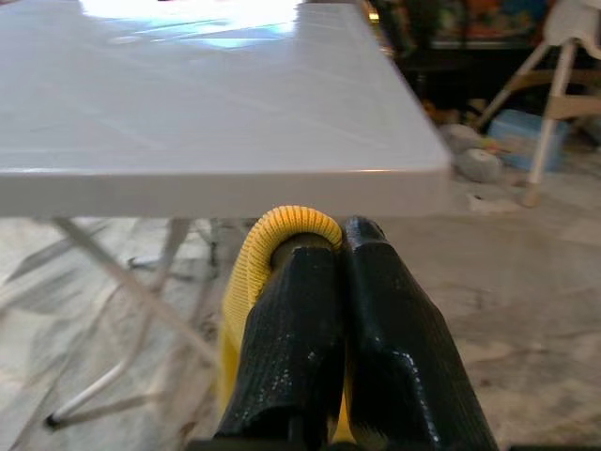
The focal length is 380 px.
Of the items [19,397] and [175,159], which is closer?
[175,159]

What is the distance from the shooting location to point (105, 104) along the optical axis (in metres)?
0.385

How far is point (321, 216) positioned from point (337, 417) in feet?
0.135

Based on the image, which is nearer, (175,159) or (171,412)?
(175,159)

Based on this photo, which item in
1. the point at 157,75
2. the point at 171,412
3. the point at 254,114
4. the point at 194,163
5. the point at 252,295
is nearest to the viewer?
the point at 252,295

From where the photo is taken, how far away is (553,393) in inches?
34.25

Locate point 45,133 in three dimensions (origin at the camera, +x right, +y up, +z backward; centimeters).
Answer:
(-22.5, 7.8, -33.7)

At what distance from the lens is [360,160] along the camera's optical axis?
29.6 cm

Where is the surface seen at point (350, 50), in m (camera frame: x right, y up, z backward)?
(0.073, 0.242, -0.536)

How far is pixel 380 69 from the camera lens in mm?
465

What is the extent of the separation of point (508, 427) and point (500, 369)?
0.135m

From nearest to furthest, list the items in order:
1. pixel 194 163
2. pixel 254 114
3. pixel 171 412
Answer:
pixel 194 163
pixel 254 114
pixel 171 412

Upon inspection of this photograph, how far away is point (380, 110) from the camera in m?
0.364

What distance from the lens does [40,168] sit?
0.295m

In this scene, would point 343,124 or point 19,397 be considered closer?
point 343,124

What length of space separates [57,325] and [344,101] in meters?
1.049

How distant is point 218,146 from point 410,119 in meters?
0.174

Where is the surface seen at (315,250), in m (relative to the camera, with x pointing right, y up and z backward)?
(0.003, -0.006, -0.074)

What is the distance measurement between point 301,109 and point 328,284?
32.6 centimetres

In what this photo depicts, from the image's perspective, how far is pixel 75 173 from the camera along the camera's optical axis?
295mm

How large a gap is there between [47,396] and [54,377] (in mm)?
46

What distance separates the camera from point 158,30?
2.153 ft

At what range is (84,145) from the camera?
0.322m
